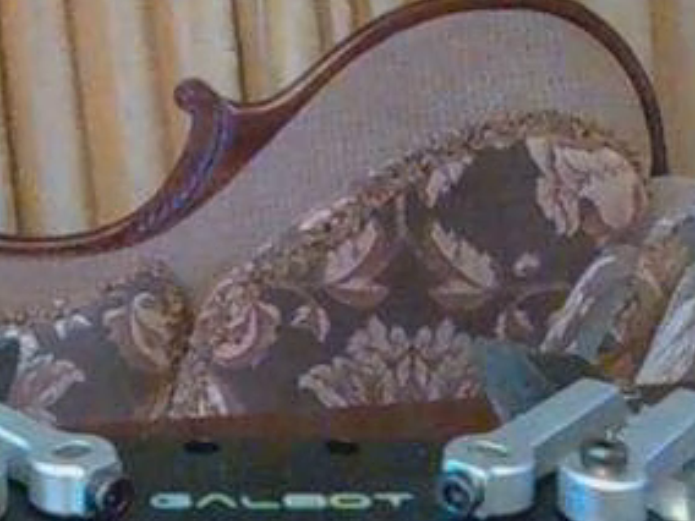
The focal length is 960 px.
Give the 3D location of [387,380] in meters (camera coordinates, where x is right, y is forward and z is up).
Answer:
(0.053, 1.446, -0.170)

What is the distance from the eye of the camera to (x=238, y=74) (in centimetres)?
218.0

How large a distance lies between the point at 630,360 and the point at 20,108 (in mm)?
1569

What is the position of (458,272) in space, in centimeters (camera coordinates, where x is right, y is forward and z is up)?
(16.0, 147.4, -1.5)

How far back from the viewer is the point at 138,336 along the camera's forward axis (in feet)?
4.983

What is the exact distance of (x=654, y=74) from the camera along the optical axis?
2.303m

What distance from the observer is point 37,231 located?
2.237 meters

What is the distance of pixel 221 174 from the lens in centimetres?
172.8

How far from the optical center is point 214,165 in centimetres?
172.8

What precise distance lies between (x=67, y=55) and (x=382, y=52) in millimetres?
851

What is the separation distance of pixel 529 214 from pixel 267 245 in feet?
1.333

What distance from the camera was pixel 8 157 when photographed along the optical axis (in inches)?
86.40

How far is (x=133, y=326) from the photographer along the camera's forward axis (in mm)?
1519

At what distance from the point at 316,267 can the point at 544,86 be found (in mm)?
522

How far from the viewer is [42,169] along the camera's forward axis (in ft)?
7.265

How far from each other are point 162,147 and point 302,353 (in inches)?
36.94

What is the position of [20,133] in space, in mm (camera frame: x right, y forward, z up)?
(-778, 2192, 299)

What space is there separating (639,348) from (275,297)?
0.550 metres
